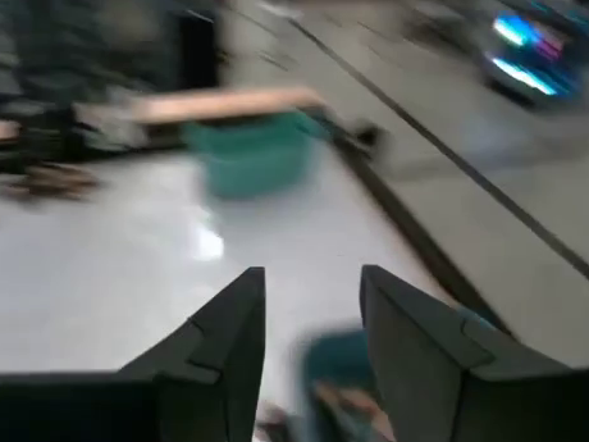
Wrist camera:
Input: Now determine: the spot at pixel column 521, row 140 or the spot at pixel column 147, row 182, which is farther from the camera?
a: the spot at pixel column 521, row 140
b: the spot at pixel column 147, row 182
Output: a
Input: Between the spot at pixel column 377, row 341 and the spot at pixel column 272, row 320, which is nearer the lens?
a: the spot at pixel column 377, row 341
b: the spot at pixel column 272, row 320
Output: a
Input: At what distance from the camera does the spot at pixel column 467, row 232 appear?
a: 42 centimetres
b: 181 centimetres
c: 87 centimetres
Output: b
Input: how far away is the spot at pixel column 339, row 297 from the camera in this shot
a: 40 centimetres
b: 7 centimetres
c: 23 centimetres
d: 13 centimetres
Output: a
